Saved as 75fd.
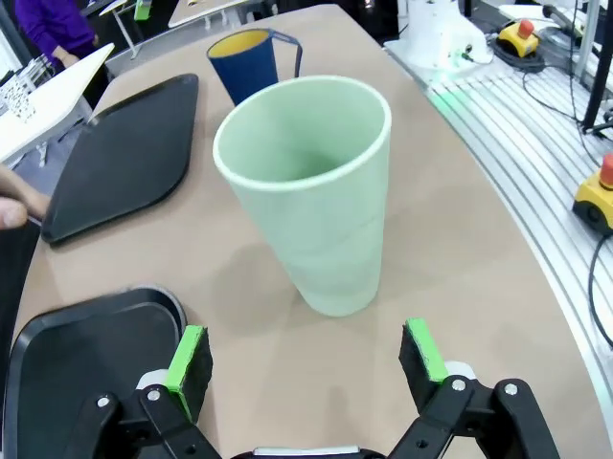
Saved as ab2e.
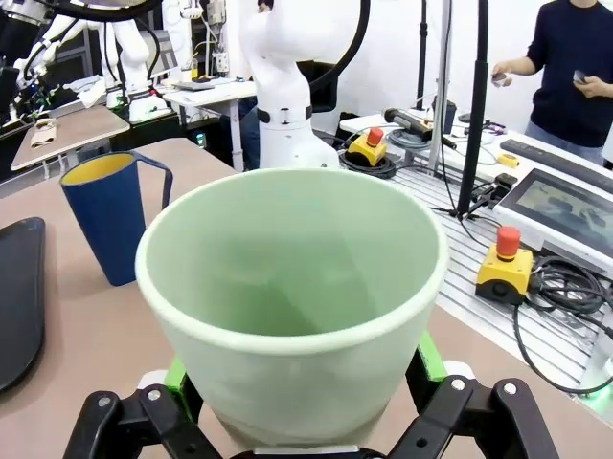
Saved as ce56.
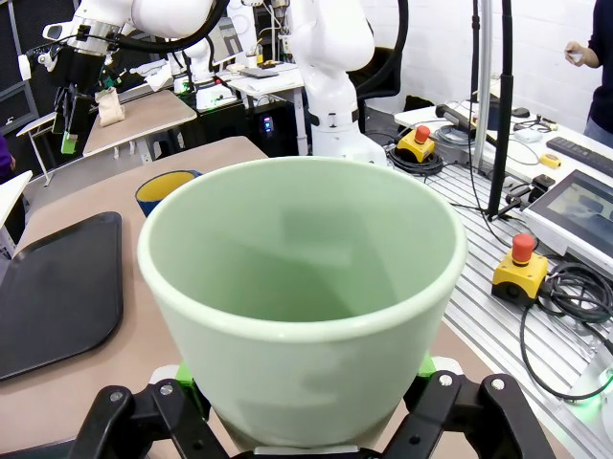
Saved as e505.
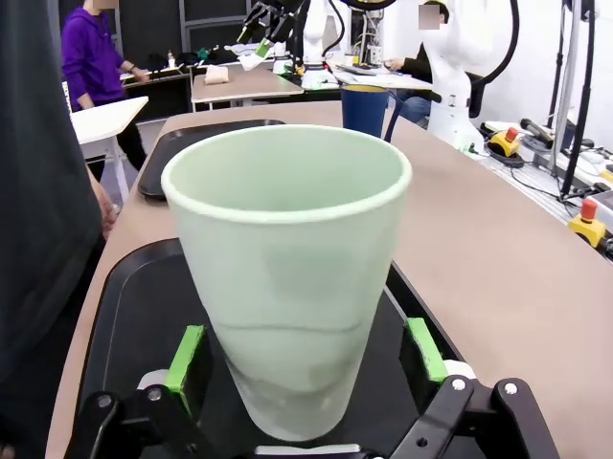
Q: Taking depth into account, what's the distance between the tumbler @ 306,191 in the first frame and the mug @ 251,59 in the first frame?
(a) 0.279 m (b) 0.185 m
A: a
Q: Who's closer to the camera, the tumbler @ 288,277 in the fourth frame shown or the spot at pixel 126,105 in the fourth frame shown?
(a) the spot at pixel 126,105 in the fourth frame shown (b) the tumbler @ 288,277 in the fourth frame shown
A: b
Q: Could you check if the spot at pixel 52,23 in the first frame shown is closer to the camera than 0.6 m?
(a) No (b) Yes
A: a
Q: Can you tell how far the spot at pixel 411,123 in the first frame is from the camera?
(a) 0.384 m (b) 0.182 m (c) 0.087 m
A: a
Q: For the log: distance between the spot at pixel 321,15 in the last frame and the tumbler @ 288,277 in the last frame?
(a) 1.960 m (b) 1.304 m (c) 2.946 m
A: a
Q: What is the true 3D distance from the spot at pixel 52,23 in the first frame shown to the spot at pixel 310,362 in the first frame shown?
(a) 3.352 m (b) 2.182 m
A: b
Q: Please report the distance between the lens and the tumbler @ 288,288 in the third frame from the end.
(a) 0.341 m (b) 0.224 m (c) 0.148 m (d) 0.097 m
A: c
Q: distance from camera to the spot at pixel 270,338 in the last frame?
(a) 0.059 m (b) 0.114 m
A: b
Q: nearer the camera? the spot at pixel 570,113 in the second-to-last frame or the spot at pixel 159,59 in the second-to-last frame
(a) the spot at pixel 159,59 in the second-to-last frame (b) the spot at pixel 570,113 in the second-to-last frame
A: b
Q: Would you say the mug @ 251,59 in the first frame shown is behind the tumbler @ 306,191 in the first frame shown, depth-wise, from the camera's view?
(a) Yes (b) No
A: a
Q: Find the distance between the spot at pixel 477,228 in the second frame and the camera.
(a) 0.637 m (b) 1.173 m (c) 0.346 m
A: a
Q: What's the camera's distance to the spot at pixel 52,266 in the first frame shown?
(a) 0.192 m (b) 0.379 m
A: b
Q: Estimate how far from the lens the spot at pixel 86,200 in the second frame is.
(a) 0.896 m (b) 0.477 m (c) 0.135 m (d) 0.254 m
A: d
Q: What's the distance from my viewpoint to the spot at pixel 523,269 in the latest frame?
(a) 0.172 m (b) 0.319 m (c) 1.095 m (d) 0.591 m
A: b
